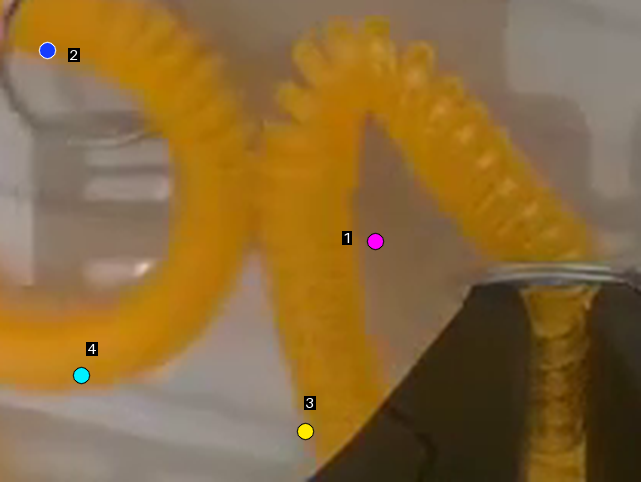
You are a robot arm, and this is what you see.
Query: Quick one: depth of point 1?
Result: 133 millimetres.
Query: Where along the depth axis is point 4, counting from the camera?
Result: 134 millimetres.
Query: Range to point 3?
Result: 143 millimetres.
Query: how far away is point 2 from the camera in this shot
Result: 125 millimetres.
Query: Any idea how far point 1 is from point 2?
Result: 47 millimetres.
